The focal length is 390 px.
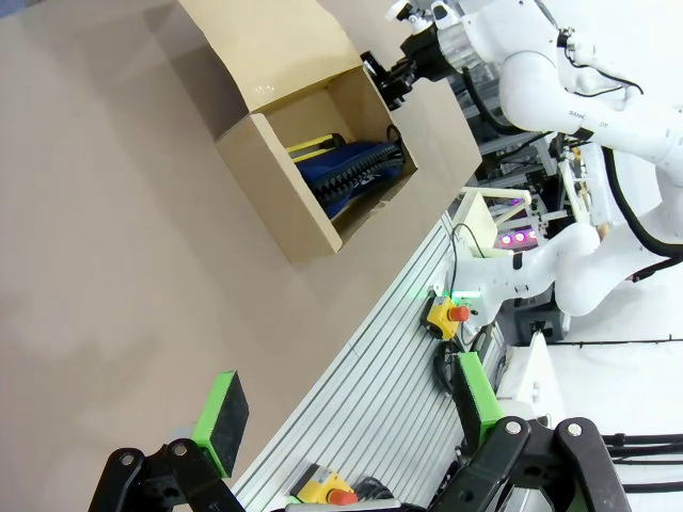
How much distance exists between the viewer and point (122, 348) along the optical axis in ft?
1.078

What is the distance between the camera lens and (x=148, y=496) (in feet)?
0.287

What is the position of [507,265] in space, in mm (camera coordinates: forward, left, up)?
(899, -405, -9)

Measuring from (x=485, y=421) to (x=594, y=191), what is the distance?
2665mm

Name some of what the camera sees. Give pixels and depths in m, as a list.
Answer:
- box (279,181): 0.414 m
- yellow stick (315,144): 0.542 m
- pouch (358,164): 0.455 m

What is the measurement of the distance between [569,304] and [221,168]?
0.760 metres

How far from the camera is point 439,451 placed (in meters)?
0.913

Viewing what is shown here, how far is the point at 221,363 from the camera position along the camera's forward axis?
1.331ft

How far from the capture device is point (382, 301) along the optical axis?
819 mm

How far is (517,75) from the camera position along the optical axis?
460mm

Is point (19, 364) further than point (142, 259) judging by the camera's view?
No

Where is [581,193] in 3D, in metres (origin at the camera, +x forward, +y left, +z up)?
(2.253, -1.606, 0.459)

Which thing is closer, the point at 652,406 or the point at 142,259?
the point at 142,259

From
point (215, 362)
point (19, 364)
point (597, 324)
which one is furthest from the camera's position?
point (597, 324)

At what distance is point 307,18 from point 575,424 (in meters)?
0.540

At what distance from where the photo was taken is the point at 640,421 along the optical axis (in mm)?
1866

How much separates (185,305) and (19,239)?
188mm

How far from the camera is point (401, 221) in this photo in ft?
2.223
